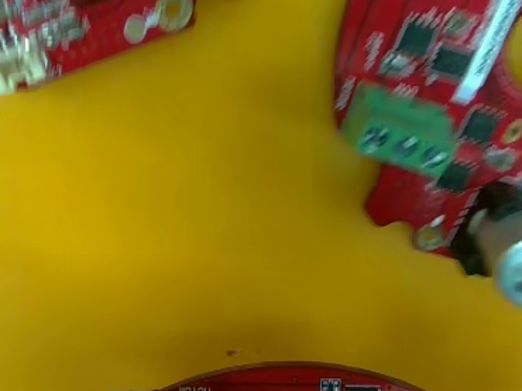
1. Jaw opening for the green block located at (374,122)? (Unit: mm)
18 millimeters.
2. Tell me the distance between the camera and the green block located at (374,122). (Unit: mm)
89 millimeters.
